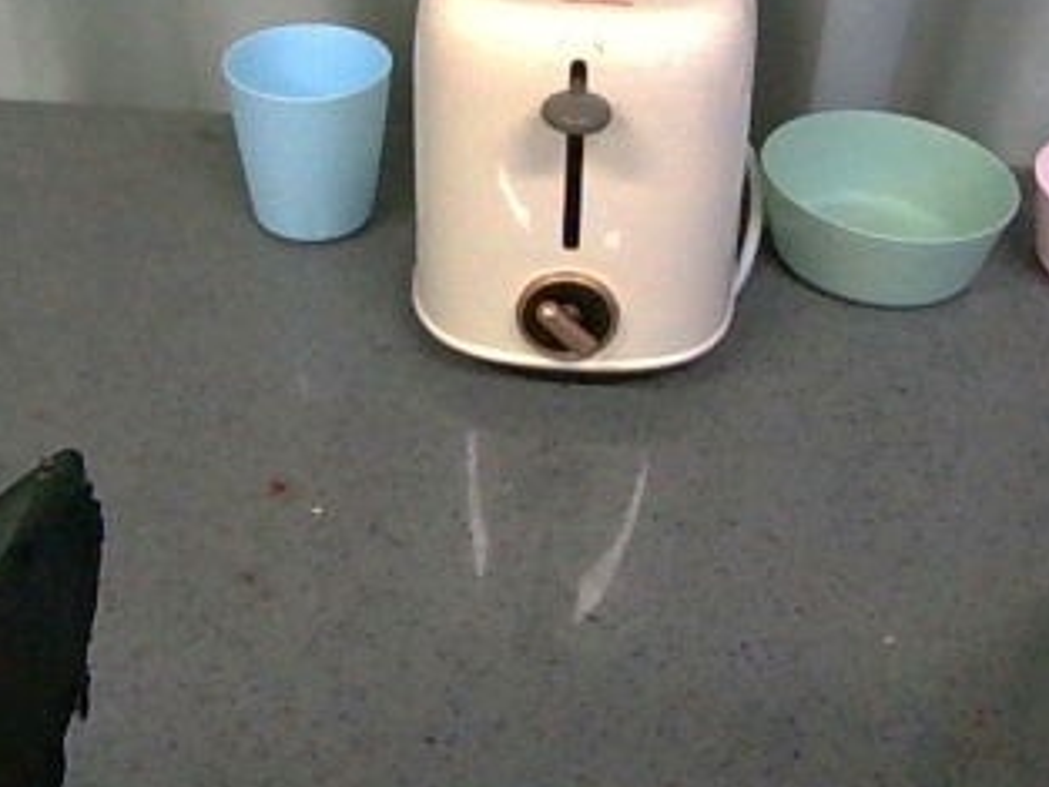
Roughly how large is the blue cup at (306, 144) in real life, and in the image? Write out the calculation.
True size ≈ 10.9 cm
Edges: (306, 25), (306, 239)
Size in the image = 239 − 25 = 214 px
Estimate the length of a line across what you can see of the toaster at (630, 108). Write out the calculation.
True size ≈ 12.7 cm
Edges: (413, 108), (749, 108)
Size in the image = 749 − 413 = 336 px
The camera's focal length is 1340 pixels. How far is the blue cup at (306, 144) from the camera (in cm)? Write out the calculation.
Depth = focal length × true size ÷ size in the image = 1340 × 10.9 ÷ 214 = 68.3 cm
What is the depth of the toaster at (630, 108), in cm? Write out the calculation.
Depth = focal length × true size ÷ size in the image = 1340 × 12.7 ÷ 336 = 50.6 cm
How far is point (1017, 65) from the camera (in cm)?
71.0
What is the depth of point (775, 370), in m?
0.58
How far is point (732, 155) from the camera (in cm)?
51.2
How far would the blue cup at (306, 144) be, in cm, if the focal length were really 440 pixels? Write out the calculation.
Depth = focal length × true size ÷ size in the image = 440 × 10.9 ÷ 214 = 22.4 cm
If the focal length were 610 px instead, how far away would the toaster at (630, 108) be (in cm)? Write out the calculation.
Depth = focal length × true size ÷ size in the image = 610 × 12.7 ÷ 336 = 23.1 cm
